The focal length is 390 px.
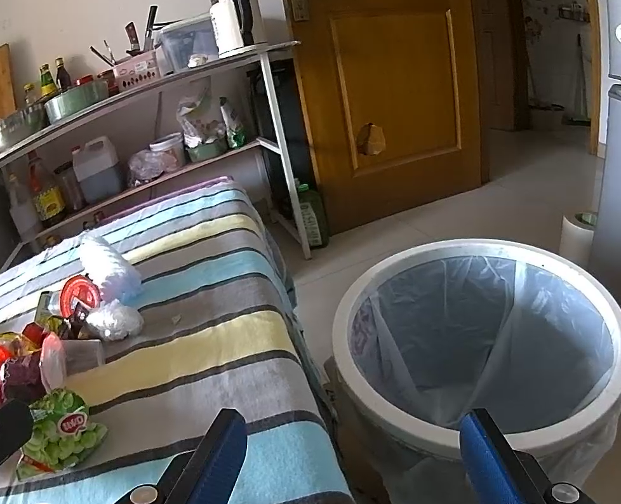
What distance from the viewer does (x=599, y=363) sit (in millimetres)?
244

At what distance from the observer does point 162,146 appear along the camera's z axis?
1295mm

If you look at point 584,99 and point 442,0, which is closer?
point 442,0

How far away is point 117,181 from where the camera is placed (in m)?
1.269

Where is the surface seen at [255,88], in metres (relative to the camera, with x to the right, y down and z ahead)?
(-0.221, -0.640, 1.422)

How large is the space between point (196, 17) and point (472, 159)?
4.051 feet

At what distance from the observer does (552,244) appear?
1183 millimetres

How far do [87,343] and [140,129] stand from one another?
1.342 metres

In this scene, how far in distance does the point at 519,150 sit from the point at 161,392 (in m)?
2.473

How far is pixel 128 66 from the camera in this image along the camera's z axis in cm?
105.9

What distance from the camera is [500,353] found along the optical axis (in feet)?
1.238

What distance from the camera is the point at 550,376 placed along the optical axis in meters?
0.319

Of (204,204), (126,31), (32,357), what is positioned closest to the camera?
(32,357)

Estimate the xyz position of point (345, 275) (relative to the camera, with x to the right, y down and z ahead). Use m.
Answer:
(0.110, 0.073, 1.239)

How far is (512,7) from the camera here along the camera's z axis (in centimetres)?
217.7

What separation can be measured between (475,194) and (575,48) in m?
2.472

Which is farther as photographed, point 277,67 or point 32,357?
point 277,67

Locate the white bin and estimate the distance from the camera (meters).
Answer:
[482,346], 0.399 meters
